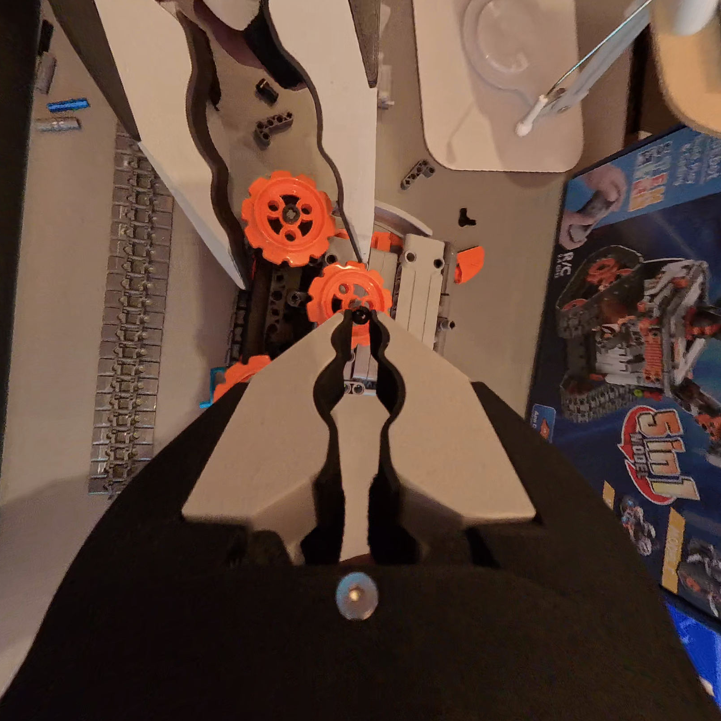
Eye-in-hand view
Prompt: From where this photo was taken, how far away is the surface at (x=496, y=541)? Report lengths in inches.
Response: about 2.4 inches

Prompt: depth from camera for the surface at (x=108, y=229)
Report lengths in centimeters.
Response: about 25.0 centimeters

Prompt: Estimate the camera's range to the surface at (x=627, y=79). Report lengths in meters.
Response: about 0.357 meters

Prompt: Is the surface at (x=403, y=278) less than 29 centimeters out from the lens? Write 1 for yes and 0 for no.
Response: 1

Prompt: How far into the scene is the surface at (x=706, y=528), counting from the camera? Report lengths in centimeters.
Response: about 20.9 centimeters

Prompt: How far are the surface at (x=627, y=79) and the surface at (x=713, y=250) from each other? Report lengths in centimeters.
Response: about 26.1 centimeters

